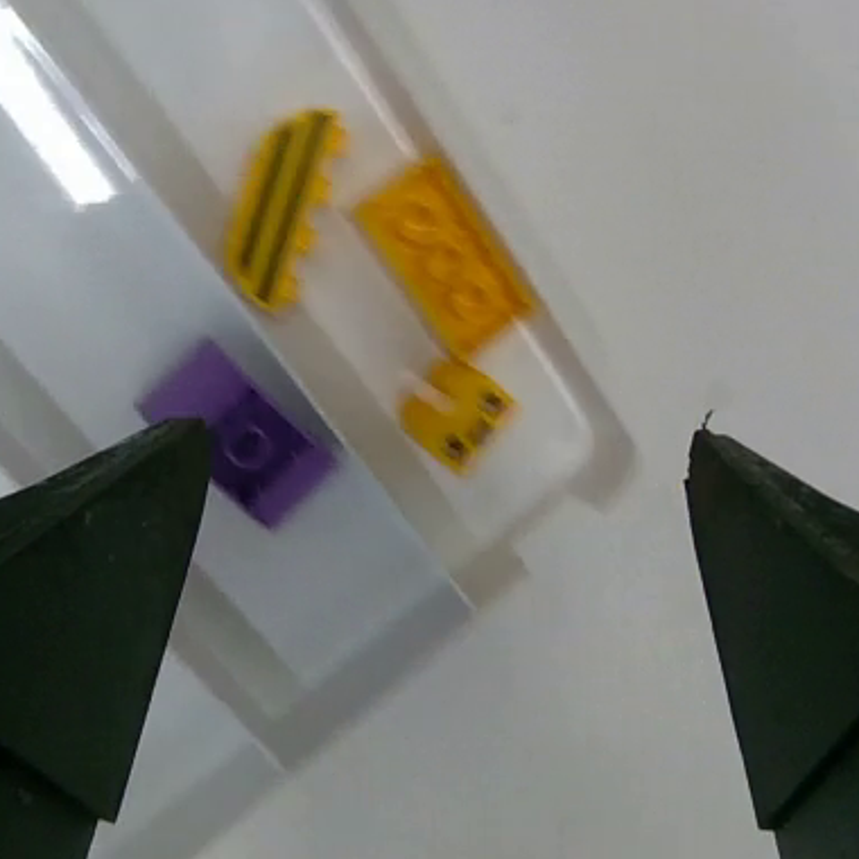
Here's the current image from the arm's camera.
Query: The yellow lego brick at pixel (423,224): how wide?
Result: about 1.3 in
Query: Estimate the true distance between the purple brick at pixel (267,464) and the yellow lego brick at pixel (423,224).
Result: about 3.5 in
Query: From the image, estimate how long the yellow lego brick at pixel (423,224) really is.
Result: about 2.3 in
Query: Give me the range from the camera to the purple brick at pixel (267,464).
Result: about 10.8 in
Query: What distance is the yellow lego brick at pixel (423,224) from the camera at?
Result: about 11.1 in
